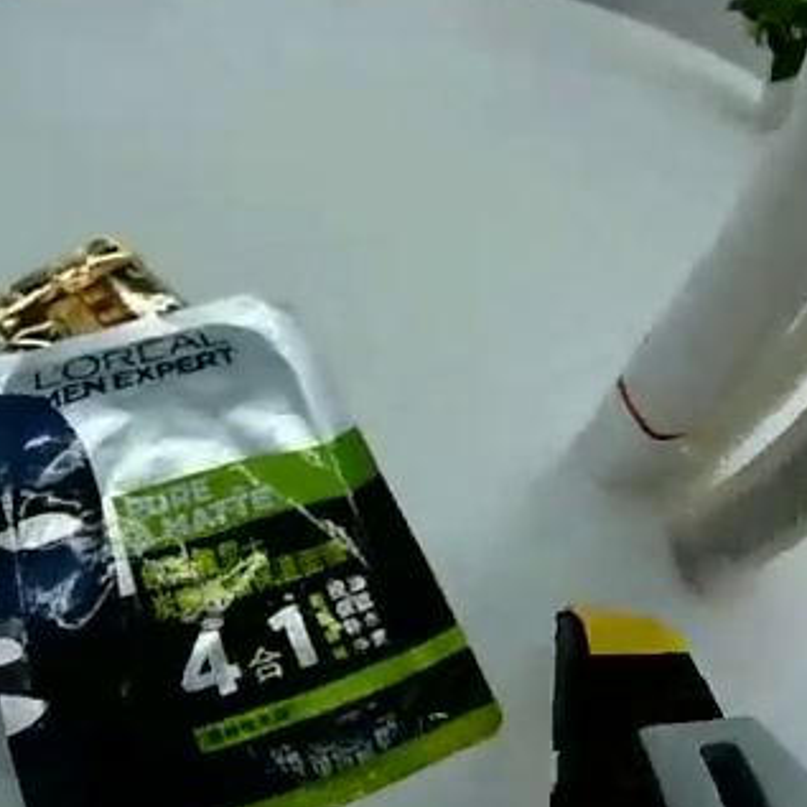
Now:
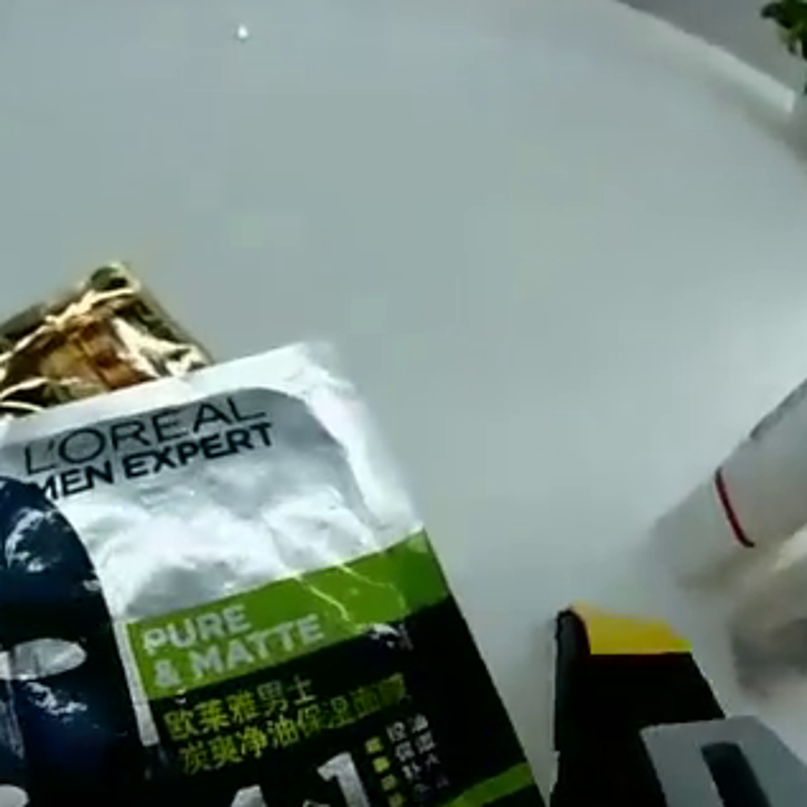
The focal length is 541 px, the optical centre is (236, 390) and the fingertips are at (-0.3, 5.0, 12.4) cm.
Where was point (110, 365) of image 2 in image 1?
[106, 310]
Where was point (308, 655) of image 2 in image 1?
[260, 519]
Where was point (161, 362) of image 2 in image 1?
[147, 307]
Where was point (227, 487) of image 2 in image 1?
[196, 394]
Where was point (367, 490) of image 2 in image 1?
[311, 397]
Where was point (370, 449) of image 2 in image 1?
[313, 367]
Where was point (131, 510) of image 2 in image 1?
[118, 412]
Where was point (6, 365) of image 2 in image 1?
[19, 313]
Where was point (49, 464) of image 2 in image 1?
[54, 382]
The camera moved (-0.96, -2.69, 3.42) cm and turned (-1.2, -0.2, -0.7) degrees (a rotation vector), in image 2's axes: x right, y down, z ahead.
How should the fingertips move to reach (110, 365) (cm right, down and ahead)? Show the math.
In image 1: (106, 310)
Lens distortion: small
With the camera's turn undone = (106, 310) rotated by (1.2, 0.2, 0.7) degrees = (109, 297)
Disparity in y = 297 - 365 = -68 px
Pixels from centre = 297 - 390 = -93 px
Depth = (focal length * move down - pixels from centre * move ahead) / disparity = (541 * (-2.69) - (-93) * 3.42) / (-68) = (-1455.29 - (-318.06)) / (-68) = -1137.23 / (-68) = 16.7 cm
Right of the camera = (x - centre x) * depth / focal length = (110 - 236) * 16.7 / 541 = -3.9 cm
Down from the camera = (y - centre y) * depth / focal length = (365 - 390) * 16.7 / 541 = -0.8 cm
From the fingertips = (right, down, depth) - fingertips = (-3.9, -0.8, 16.7) - (-0.3, 5.0, 12.4) = (-3.6, -5.8, 4.3) cm
Is that point where the fingertips would close? no
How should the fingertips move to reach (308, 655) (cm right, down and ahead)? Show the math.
In image 1: (260, 519)
Lens distortion: too large to triangulate
Depth: about 11.1 cm
Right of the camera: about 1.6 cm
Down from the camera: about 6.0 cm
From the fingertips = (right, down, depth) - fingertips = (1.6, 6.0, 11.1) - (-0.3, 5.0, 12.4) = (1.9, 1.0, -1.3) cm
Is that point where the fingertips would close? yes
